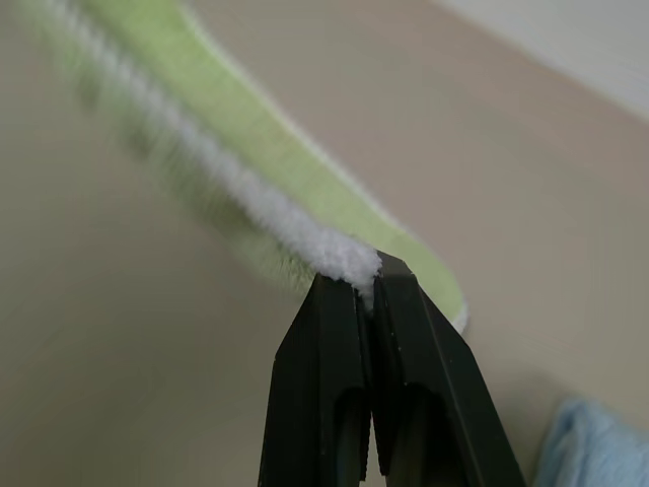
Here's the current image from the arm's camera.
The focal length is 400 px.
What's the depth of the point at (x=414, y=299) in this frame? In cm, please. 7.1 cm.
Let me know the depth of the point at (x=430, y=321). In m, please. 0.069 m.
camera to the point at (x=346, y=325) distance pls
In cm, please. 6.6 cm.
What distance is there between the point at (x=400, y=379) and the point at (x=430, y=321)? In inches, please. 0.5 in.
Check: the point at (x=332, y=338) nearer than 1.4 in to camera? Nope.
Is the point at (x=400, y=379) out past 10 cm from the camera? Nope.
